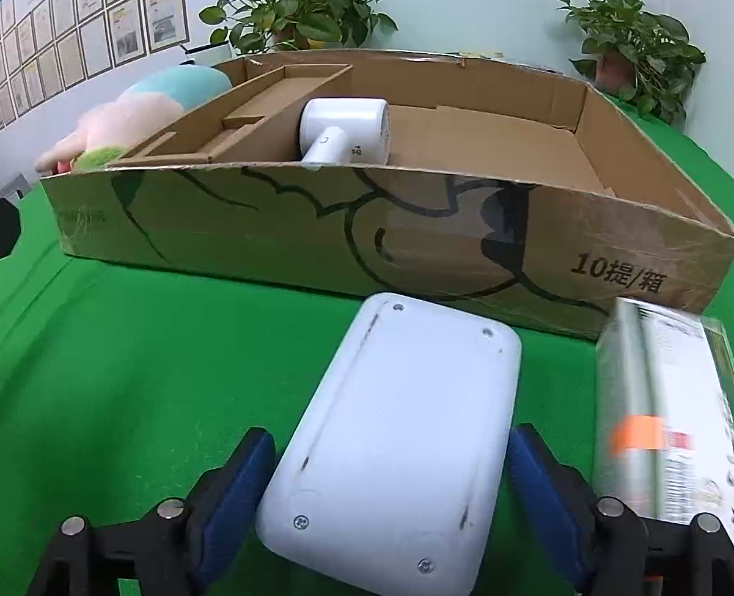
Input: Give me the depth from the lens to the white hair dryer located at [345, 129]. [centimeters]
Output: About 25.2 cm
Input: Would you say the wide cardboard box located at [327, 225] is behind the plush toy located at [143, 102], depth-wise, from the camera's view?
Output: No
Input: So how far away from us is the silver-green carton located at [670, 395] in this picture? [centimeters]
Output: About 10.6 cm
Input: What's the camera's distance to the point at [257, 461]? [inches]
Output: About 3.9 in
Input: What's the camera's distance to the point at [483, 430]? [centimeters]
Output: About 11.5 cm
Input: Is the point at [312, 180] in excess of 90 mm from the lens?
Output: Yes
